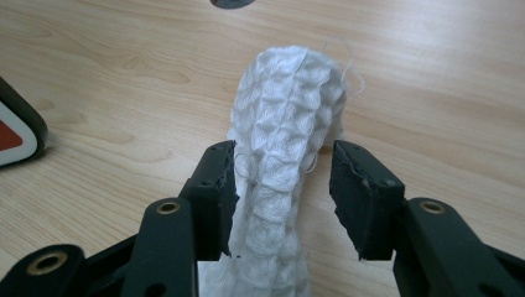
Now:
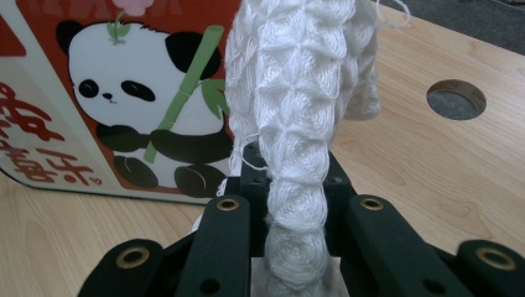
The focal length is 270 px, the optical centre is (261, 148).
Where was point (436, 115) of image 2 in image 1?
[217, 9]
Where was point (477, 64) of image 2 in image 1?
out of view
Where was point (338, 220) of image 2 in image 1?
on the gripper
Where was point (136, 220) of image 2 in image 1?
out of view
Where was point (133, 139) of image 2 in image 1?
out of view
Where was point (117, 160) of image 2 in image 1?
out of view
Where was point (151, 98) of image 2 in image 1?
out of view
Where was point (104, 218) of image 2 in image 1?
out of view
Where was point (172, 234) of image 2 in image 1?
out of view
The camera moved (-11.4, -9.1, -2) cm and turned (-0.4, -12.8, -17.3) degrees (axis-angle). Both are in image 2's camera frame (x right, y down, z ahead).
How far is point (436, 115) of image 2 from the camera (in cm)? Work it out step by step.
Match in image 1: (217, 9)
Lens distortion: small
With the camera's turn undone = (217, 9) rotated by (0.4, 12.8, 17.3) degrees = (321, 8)
Parallax in x = 321 − 436 = -115 px
Pixels from centre = 321 − 261 = 60 px
Depth = (focal length × move right − pixels from centre × move ahead) / parallax = (270 × (-11.4) − 60 × (-2)) / (-115) = (-3078 − (-120)) / (-115) = -2958 / (-115) = 25.7 cm
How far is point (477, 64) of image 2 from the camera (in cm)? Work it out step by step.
Match in image 1: out of view, so can't triangulate
Depth ≈ 27.2 cm
